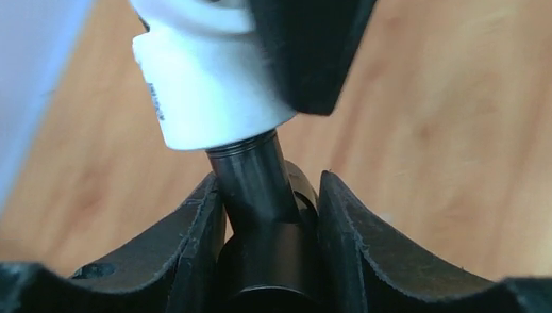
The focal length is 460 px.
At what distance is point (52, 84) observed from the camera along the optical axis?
622 millimetres

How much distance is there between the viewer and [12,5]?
58.1 cm

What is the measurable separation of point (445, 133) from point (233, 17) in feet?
1.008

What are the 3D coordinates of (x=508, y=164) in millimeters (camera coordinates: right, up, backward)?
(174, -6, -342)

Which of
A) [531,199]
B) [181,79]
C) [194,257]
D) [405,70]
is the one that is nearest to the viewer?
[194,257]

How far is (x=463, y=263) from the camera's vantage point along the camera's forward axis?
1.119 feet

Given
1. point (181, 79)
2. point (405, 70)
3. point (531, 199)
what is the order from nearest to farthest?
point (181, 79) → point (531, 199) → point (405, 70)

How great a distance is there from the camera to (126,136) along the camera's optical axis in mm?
532

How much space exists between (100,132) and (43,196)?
0.364 feet

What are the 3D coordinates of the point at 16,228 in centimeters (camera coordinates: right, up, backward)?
(-32.4, -8.9, -58.0)

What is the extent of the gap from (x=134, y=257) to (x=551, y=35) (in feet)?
1.235

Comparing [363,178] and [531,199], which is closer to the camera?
[531,199]

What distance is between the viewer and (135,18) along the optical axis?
57.9cm

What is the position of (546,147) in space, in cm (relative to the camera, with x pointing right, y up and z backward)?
(19.7, 0.7, -33.3)

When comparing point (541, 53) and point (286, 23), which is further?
point (541, 53)

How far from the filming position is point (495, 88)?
0.359 metres

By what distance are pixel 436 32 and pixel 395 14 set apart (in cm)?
4.4

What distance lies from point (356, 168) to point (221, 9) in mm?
311

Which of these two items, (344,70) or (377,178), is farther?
(377,178)

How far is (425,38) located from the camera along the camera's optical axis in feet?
1.295

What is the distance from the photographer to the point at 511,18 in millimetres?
365

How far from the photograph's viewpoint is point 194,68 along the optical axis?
10.2 cm
